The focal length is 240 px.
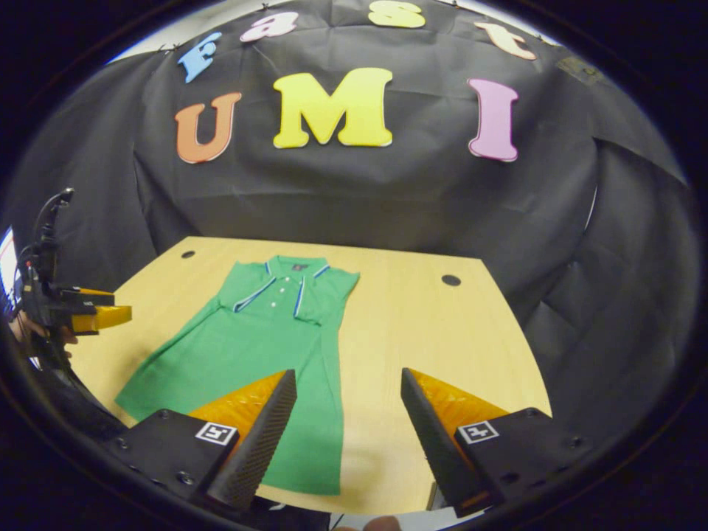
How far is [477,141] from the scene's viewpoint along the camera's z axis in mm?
505

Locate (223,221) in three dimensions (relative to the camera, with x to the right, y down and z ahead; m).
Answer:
(-0.484, -0.189, 0.767)

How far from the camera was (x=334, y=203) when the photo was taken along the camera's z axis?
0.686 metres

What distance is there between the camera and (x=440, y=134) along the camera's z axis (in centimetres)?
52.3

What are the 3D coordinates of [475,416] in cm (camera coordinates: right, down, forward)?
(5.7, 7.8, 7.6)

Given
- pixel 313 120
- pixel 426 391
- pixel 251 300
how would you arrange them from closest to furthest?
pixel 426 391, pixel 251 300, pixel 313 120

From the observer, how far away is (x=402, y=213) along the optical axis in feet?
2.198

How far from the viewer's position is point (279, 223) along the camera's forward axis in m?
0.749

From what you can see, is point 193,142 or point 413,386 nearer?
point 413,386

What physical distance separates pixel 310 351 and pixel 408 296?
0.266m

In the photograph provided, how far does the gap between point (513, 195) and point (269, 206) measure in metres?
0.774

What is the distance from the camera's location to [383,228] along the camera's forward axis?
708mm

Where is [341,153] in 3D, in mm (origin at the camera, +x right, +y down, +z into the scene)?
(-32, -361, 602)

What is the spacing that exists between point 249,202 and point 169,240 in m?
0.510

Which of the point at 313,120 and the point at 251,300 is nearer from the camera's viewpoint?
the point at 251,300

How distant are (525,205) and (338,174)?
584mm

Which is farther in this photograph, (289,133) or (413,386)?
(289,133)

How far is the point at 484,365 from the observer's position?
340 millimetres

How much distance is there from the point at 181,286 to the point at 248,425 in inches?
24.62

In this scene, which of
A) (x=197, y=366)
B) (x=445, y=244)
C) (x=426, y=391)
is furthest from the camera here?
(x=445, y=244)

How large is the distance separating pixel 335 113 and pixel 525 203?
0.636 meters

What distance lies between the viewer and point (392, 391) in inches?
12.17

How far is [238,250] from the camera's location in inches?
28.61
